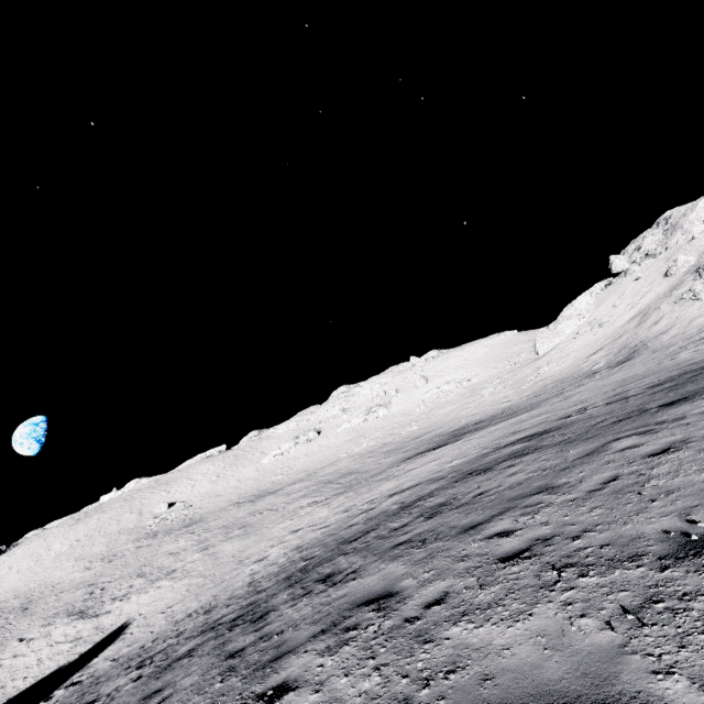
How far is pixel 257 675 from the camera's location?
5.21 meters

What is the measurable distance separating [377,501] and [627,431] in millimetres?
12559

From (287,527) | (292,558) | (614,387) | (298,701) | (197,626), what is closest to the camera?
(298,701)

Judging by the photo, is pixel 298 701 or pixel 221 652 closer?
pixel 298 701

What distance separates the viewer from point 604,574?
3.83 m

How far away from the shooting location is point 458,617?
4.23 metres

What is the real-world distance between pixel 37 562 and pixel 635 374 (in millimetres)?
78485

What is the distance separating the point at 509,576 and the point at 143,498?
7750 centimetres

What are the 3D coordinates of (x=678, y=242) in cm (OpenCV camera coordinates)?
(4442, -1491, 4794)

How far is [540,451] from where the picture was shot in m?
11.6

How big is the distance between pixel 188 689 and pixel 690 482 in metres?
9.03

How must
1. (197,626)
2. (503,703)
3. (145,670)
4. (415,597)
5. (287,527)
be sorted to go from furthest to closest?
1. (287,527)
2. (197,626)
3. (145,670)
4. (415,597)
5. (503,703)

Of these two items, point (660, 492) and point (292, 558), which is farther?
point (292, 558)

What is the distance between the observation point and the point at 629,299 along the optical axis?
47875 mm

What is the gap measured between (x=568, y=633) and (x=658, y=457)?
17.1 ft

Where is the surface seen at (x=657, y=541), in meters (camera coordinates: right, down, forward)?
(3.50, 2.18, 4.04)

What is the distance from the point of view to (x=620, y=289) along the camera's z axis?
52688 mm

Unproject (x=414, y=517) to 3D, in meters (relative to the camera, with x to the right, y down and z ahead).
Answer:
(1.96, 5.22, 11.11)

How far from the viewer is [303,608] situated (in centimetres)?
771

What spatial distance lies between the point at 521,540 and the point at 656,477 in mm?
2526

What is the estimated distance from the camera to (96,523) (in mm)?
60281

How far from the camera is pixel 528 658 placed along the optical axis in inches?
123

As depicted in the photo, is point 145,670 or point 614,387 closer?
point 145,670
